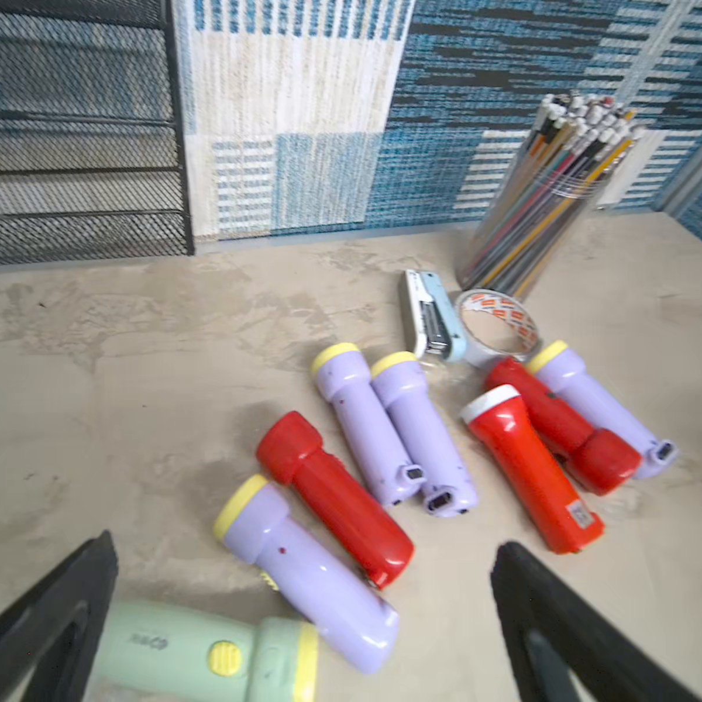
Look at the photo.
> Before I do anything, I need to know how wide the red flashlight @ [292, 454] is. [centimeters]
about 3.4 cm
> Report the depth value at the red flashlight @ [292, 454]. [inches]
about 10.8 in
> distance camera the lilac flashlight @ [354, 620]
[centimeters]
about 22.5 cm
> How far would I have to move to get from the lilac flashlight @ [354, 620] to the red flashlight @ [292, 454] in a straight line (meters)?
about 0.098 m
